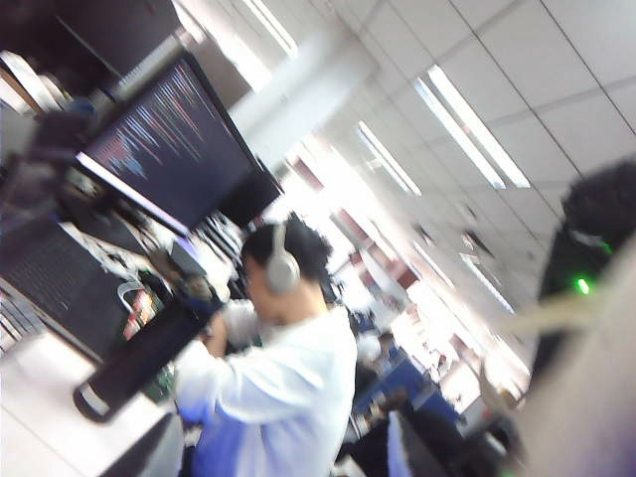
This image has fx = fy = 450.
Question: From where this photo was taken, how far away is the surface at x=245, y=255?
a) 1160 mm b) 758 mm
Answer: a

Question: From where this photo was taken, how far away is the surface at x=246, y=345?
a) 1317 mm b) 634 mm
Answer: a

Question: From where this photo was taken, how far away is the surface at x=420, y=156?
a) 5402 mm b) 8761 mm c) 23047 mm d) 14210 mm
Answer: a

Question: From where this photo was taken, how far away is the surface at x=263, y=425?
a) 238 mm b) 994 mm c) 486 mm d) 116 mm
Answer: b

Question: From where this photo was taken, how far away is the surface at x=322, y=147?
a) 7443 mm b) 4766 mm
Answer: a

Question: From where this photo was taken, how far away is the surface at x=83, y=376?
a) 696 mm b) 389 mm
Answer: a

